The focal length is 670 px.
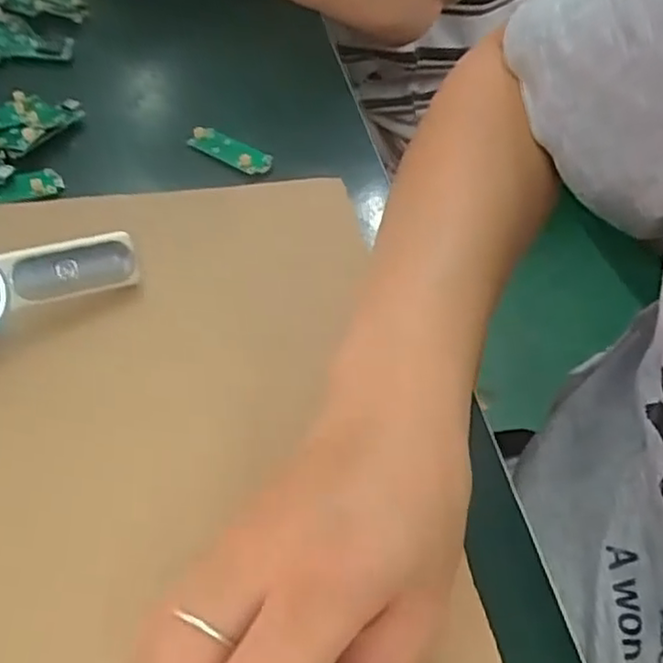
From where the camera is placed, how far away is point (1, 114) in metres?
0.375

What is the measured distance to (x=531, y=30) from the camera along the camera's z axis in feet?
0.970

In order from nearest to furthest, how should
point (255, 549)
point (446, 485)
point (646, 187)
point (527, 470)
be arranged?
1. point (255, 549)
2. point (446, 485)
3. point (646, 187)
4. point (527, 470)

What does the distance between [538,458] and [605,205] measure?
128 millimetres

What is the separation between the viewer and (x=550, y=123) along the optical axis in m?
0.290

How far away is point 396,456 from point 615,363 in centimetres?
20.4

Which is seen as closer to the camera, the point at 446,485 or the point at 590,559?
the point at 446,485

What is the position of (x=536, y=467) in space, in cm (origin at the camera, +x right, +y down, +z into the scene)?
(10.2, 6.8, 33.8)

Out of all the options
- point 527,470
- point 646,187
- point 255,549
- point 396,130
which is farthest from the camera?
point 396,130

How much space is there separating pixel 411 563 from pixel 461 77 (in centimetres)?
24.2

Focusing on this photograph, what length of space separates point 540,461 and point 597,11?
0.205 metres

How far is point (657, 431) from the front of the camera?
271 mm

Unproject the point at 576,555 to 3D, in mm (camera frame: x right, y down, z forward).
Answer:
(110, 100, 302)

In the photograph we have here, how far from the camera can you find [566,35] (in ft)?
0.919

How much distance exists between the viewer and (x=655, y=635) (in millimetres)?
253

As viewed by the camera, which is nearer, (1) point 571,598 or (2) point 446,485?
(2) point 446,485

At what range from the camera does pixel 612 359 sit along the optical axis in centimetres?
35.3

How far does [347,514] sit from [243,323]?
149mm

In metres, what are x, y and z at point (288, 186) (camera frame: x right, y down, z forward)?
(-0.023, -0.078, 0.361)

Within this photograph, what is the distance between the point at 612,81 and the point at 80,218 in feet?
0.830

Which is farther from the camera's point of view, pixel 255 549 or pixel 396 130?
pixel 396 130

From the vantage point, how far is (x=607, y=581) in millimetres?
274

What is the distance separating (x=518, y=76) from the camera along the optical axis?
30.6 cm
